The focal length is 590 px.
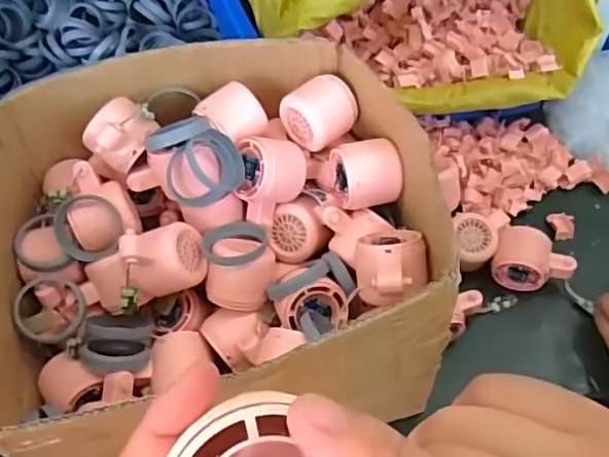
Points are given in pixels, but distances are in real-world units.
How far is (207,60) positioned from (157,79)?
5.1cm

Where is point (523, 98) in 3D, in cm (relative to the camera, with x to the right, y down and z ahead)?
(26.2, -15.6, 71.1)

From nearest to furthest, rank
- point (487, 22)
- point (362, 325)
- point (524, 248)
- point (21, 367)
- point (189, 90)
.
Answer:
point (362, 325) → point (21, 367) → point (189, 90) → point (524, 248) → point (487, 22)

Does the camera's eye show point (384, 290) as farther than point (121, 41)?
No

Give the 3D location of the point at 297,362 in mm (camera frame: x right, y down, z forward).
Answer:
(-4, 85, 377)

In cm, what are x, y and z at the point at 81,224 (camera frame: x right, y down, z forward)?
(-19.8, -0.3, 52.6)

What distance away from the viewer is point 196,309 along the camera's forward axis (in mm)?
556

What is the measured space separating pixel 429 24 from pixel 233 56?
0.342 m

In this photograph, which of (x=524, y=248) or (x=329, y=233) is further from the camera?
(x=524, y=248)

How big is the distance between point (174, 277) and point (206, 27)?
0.541m

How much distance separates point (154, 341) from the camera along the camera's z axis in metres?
0.544

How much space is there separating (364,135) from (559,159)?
316 millimetres

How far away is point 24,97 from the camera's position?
0.519 meters

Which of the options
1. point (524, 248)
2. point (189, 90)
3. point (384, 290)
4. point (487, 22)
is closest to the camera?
point (384, 290)

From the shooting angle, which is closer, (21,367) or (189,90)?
(21,367)

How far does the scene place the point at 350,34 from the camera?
0.772 m

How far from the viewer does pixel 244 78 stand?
1.847 feet

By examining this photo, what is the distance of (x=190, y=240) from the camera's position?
1.724 ft

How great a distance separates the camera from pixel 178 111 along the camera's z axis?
1.910 ft

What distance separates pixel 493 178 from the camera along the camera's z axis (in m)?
0.725

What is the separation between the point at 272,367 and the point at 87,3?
0.747 metres

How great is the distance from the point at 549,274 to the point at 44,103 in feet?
1.751

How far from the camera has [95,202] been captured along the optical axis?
524mm
